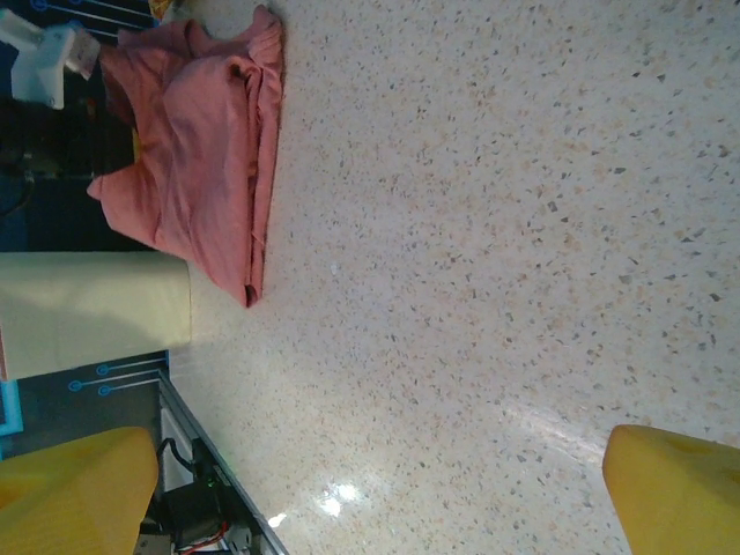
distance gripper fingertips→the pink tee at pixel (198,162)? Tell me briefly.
Measured from the fingertips, the pink tee at pixel (198,162) is 15.9 in away.
